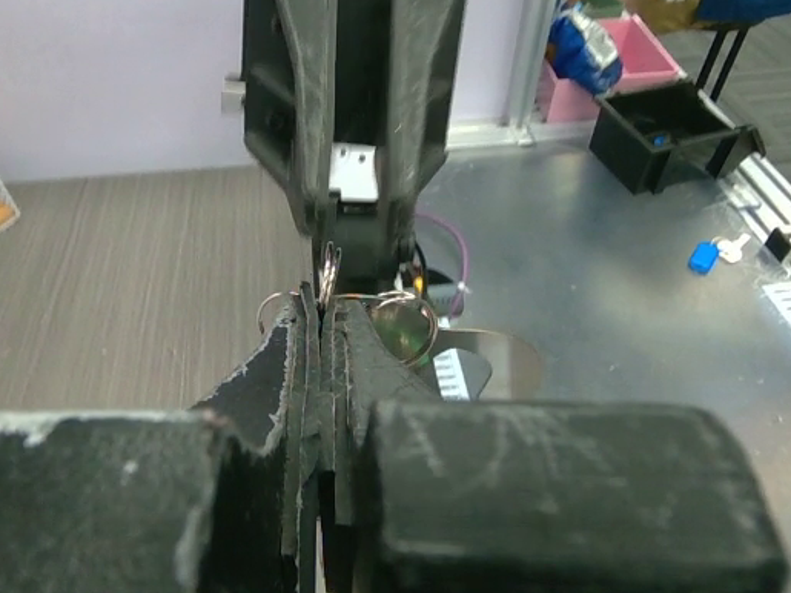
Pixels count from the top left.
Test: the black box width greater than 200mm? (Y/N) -> N
